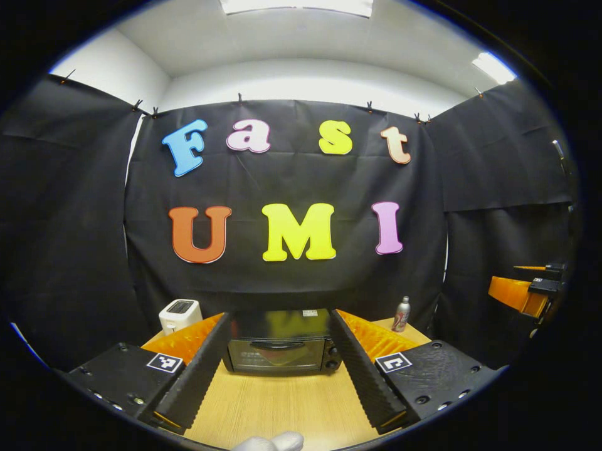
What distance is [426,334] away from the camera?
909mm

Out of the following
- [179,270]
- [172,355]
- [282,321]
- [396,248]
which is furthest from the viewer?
[396,248]

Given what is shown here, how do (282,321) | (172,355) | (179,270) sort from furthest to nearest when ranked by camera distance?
(179,270) → (282,321) → (172,355)

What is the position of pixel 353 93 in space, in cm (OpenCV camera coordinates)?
(37.1, -98.9, 101.9)

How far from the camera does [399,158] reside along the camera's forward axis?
3.201 ft

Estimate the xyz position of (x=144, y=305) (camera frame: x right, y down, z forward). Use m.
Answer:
(-0.777, 0.456, 0.698)

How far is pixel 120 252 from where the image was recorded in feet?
2.045

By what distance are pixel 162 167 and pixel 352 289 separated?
1178 mm

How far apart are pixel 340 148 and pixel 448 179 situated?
2.188 ft

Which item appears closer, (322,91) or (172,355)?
(172,355)

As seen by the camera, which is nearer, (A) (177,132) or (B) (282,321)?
(B) (282,321)

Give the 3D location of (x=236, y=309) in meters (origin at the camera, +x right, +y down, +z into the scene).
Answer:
(-0.287, 0.433, 0.803)

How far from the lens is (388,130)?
98.4cm

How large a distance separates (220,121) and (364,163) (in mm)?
808

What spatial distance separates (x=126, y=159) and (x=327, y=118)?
110.0 cm

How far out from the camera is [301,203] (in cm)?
92.0

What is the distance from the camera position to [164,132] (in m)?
0.806

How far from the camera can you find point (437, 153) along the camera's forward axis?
95.0 centimetres

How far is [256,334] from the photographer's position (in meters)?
0.447

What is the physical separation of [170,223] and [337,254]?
2.635 ft

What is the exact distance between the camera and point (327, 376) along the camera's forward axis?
431 mm

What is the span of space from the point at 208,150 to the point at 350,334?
103.2 centimetres

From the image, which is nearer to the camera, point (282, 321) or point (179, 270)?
point (282, 321)
